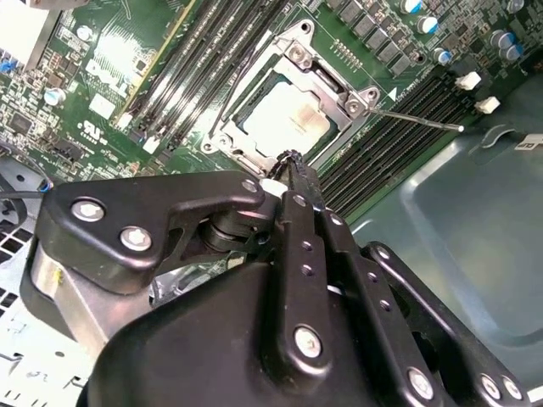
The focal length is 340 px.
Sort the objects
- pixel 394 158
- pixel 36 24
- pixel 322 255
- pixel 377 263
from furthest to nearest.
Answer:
1. pixel 394 158
2. pixel 36 24
3. pixel 377 263
4. pixel 322 255

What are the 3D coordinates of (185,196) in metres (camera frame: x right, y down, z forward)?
(-0.024, -0.001, 0.095)

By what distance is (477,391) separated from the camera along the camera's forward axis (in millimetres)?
78

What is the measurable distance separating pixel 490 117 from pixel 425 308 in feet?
0.53

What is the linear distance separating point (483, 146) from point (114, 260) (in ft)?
0.70

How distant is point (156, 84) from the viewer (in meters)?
0.20

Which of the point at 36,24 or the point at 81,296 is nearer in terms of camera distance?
the point at 81,296

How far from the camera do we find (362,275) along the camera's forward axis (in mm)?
95

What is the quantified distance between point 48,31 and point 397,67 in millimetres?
198

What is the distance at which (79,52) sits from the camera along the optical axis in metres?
0.20

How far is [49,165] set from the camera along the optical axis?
0.23m

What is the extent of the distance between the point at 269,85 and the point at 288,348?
0.17 meters

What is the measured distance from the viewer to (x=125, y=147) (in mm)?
227

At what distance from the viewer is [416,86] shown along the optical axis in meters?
0.20

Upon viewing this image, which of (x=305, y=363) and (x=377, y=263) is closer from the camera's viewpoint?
(x=305, y=363)

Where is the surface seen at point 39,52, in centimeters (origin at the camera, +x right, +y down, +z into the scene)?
(-13.3, -8.5, 19.2)

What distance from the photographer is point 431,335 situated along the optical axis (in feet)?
0.33

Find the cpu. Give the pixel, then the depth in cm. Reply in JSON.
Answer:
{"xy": [288, 117], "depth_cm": 20.6}
